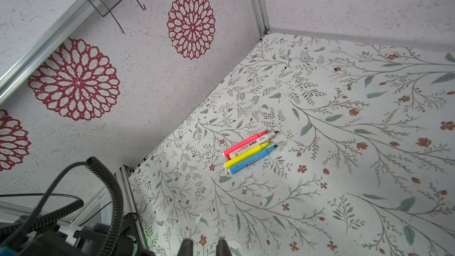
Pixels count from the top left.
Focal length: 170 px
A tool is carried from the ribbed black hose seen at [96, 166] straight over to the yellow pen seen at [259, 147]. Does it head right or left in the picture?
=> Right
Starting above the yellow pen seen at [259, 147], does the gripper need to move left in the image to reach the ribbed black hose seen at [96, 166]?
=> Yes
